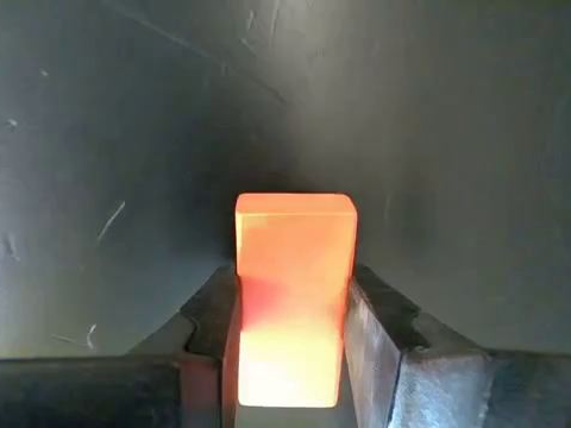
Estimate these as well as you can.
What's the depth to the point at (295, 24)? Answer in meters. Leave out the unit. 0.101
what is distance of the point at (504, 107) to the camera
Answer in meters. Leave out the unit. 0.112
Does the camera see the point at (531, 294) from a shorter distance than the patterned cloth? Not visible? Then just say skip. skip
